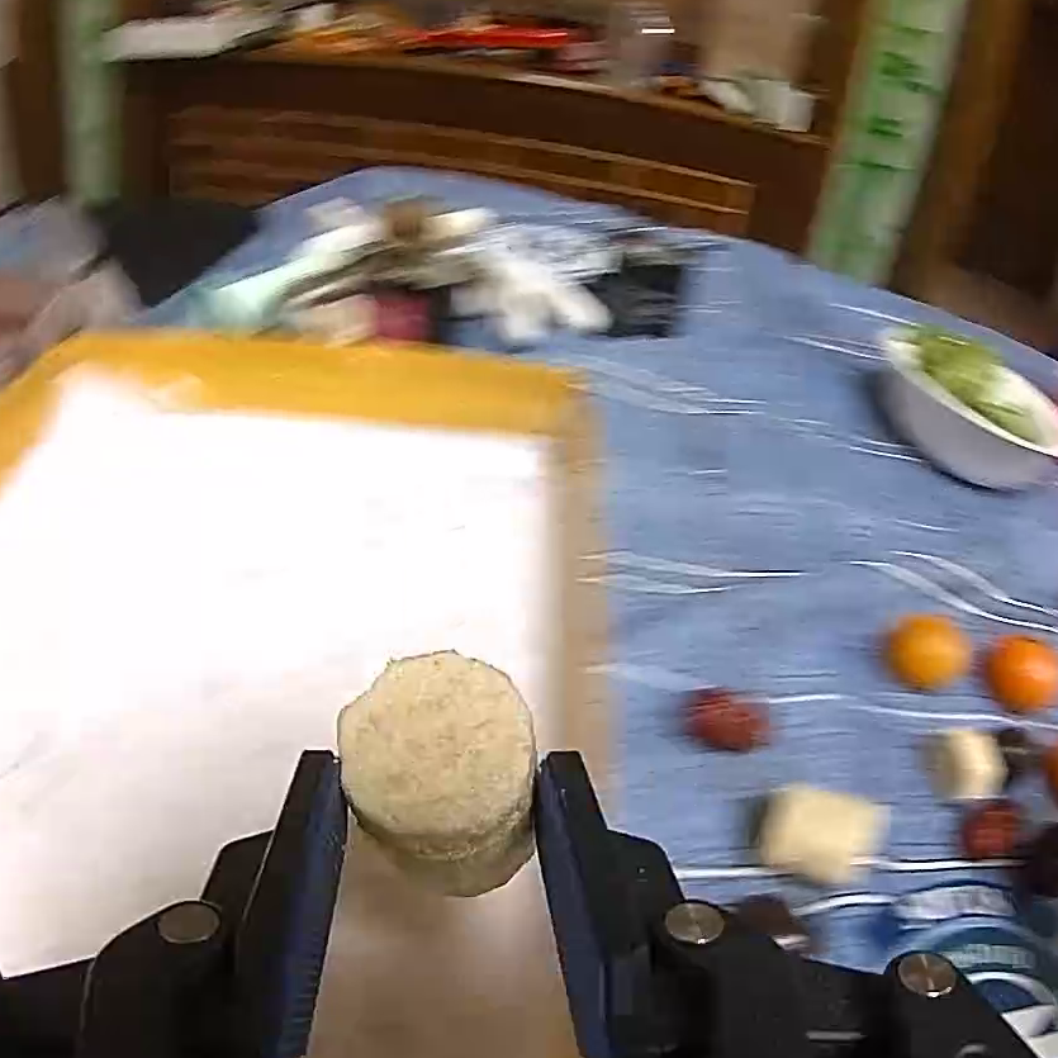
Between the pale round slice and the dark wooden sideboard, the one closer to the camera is the pale round slice.
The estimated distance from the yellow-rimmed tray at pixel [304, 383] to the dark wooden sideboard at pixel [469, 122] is 0.997 meters.
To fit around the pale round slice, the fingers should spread 0.029 meters.
